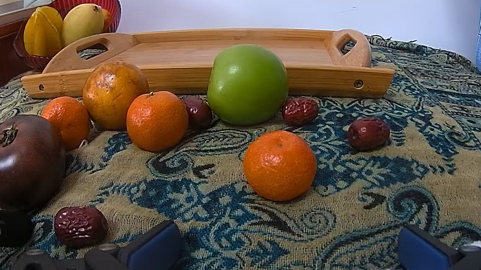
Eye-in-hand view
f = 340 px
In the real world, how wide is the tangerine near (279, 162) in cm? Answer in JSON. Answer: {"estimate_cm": 3.5}
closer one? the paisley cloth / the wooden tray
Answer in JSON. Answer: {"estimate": "paisley cloth"}
